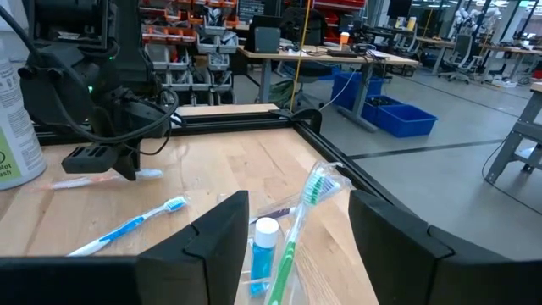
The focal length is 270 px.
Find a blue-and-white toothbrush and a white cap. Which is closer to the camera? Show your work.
Blue-and-white toothbrush: at (175, 202), depth: about 40.8 cm
White cap: at (266, 234), depth: about 25.8 cm
Comparison: 25.8 < 40.8
Closer: white cap
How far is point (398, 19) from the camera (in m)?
4.74
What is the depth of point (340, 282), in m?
0.33
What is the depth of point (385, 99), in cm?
324.5
